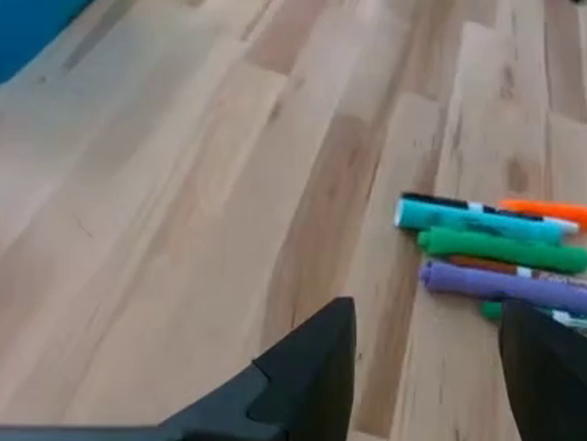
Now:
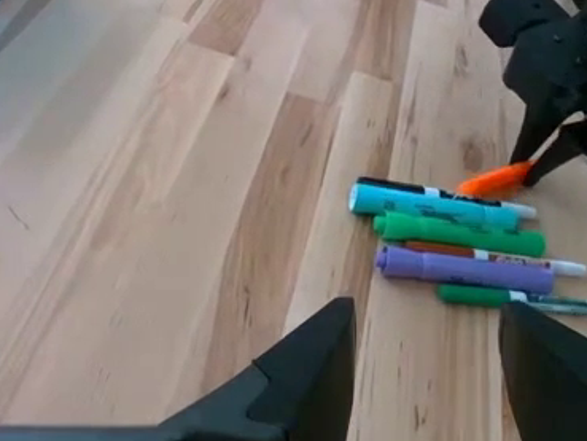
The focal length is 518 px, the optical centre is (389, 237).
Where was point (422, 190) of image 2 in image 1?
[466, 205]
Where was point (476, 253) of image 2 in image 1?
[519, 271]
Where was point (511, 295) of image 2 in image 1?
[554, 314]
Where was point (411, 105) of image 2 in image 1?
[457, 126]
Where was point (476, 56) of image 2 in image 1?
[522, 78]
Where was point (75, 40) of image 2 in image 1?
[139, 59]
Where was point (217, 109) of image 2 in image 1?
[269, 126]
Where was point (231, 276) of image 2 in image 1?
[278, 289]
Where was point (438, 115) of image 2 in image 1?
[483, 136]
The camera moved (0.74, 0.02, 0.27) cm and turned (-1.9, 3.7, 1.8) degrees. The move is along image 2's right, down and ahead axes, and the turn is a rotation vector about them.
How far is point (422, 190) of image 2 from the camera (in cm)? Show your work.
In image 1: (466, 205)
Lens distortion: small
With the camera's turn undone = (466, 205) rotated by (1.9, -3.7, -1.8) degrees = (431, 186)
Disparity in x = 431 − 422 = 9 px, too small to triangulate
Depth ≈ 35.4 cm
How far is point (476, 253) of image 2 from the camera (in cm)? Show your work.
In image 1: (519, 271)
Lens distortion: small
With the camera's turn undone = (519, 271) rotated by (1.9, -3.7, -1.8) degrees = (485, 250)
Disparity in x = 485 − 476 = 9 px, too small to triangulate
Depth ≈ 34.3 cm
